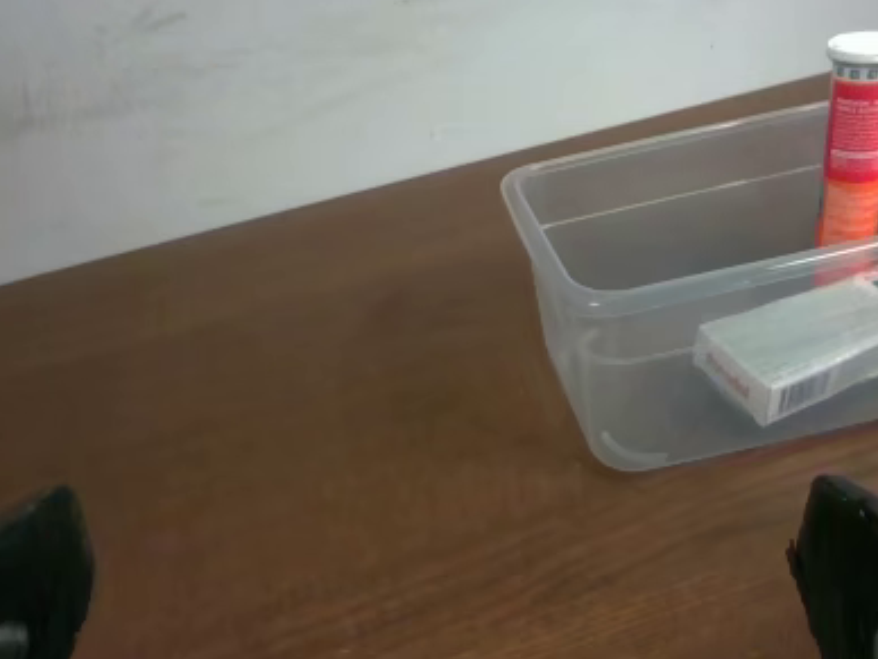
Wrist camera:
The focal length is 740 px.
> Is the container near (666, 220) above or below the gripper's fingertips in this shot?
The container near (666, 220) appears above the gripper's fingertips in the shot.
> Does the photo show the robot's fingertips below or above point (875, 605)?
The robot's fingertips appear above point (875, 605) in the photo.
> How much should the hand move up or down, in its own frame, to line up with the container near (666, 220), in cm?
It's 8.4 cm down.
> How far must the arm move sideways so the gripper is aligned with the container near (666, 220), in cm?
Approximately 11.6 cm right.
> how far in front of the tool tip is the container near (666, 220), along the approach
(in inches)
Around 11.6 in forward.
